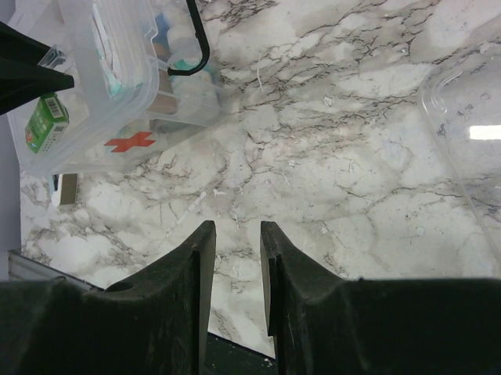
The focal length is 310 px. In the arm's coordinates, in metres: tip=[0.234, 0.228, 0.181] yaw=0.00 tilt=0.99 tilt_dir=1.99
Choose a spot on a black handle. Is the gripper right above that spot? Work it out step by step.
Black handle: pixel (200, 35)
Going straight down, the gripper lands at: (335, 206)
Gap right in the picture: about -0.095 m
Gap up in the picture: about 0.152 m
Picture right, in the arm's axes = (cos(yaw), sin(yaw)) = (cos(0.00), sin(0.00)) = (1.000, 0.000)
Picture up, in the arm's axes = (-sin(yaw), cos(yaw)) = (0.000, 1.000)
Move = gap right * picture right + gap up * picture up = -0.095 * (1.000, 0.000) + 0.152 * (0.000, 1.000) = (-0.095, 0.152) m
New position = tip + move = (0.234, 0.228) + (-0.095, 0.152) = (0.139, 0.380) m
Length of the move = sqrt((-0.095)^2 + 0.152^2) = 0.179 m
Lined up (within 0.02 m)? 0.179 >= 0.02, so no
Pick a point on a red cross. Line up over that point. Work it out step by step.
Red cross: pixel (138, 140)
Going straight down, the gripper lands at: (335, 206)
Gap right in the picture: about -0.207 m
Gap up in the picture: about 0.072 m
Picture right, in the arm's axes = (cos(yaw), sin(yaw)) = (cos(0.00), sin(0.00)) = (1.000, 0.000)
Picture up, in the arm's axes = (-sin(yaw), cos(yaw)) = (0.000, 1.000)
Move = gap right * picture right + gap up * picture up = -0.207 * (1.000, 0.000) + 0.072 * (0.000, 1.000) = (-0.207, 0.072) m
New position = tip + move = (0.234, 0.228) + (-0.207, 0.072) = (0.027, 0.300) m
Length of the move = sqrt((-0.207)^2 + 0.072^2) = 0.219 m
Already lined up (within 0.02 m)? 0.219 >= 0.02, so no
